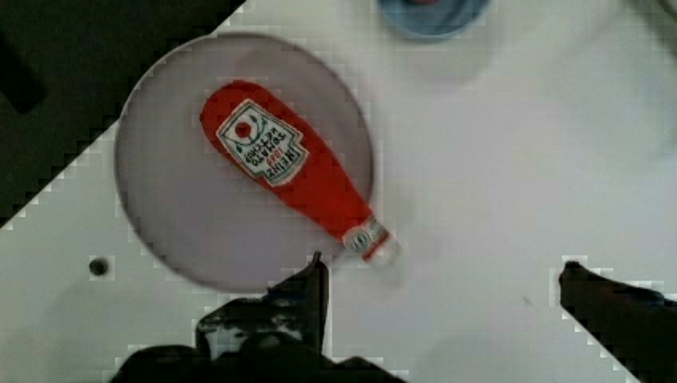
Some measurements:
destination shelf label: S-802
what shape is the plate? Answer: round
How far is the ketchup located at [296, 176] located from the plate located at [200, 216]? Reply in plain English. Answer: It comes to 9.9cm.
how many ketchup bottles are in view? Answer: There is one ketchup bottle.
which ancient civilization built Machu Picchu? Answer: the Inca
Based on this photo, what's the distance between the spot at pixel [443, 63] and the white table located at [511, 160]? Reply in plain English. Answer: About 11.3cm, straight-line.
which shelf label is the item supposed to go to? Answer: S-802
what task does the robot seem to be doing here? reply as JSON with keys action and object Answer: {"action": "pick up or place", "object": "ketchup bottle"}
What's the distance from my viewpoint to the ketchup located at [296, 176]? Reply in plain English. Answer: About 41.9cm from the camera.
